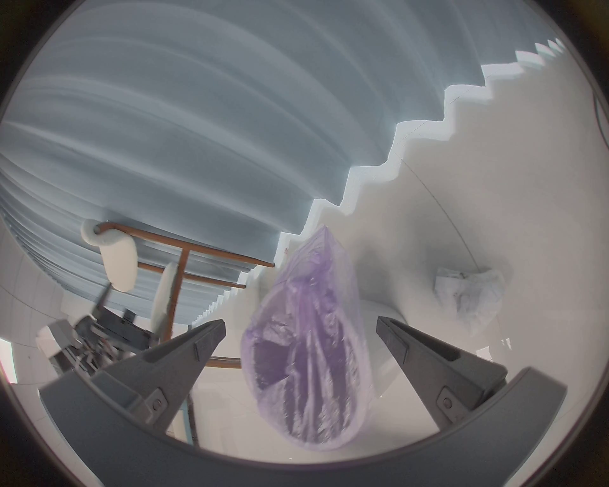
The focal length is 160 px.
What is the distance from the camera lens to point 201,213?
523 millimetres

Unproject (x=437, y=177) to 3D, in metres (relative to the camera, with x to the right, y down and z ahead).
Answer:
(0.306, -0.150, 0.295)

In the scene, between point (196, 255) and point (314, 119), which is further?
point (196, 255)

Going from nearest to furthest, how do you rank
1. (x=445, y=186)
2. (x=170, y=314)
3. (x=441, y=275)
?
1. (x=441, y=275)
2. (x=445, y=186)
3. (x=170, y=314)

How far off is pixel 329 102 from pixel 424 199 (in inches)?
11.45

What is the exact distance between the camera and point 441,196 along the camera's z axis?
284mm

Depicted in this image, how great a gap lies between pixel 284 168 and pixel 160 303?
501 millimetres

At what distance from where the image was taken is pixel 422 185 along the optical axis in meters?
0.32

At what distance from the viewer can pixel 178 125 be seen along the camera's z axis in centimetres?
30.8

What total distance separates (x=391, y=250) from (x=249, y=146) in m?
0.39

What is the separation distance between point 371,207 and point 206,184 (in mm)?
460

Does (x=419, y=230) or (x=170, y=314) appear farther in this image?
(x=170, y=314)

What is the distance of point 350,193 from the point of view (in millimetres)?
499

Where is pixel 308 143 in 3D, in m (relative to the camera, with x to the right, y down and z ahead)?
(0.011, -0.255, 0.379)

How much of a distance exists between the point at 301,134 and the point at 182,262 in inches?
22.81

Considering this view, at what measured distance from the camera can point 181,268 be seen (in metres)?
0.52

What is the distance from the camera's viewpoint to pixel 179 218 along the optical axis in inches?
18.92

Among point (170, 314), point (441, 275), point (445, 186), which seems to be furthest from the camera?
point (170, 314)

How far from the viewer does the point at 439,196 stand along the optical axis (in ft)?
0.94

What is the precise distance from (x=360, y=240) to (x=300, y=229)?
0.25m

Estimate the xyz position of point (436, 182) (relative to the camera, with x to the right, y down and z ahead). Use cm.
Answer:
(30.1, -13.7, 29.6)

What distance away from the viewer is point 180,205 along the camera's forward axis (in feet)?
1.57
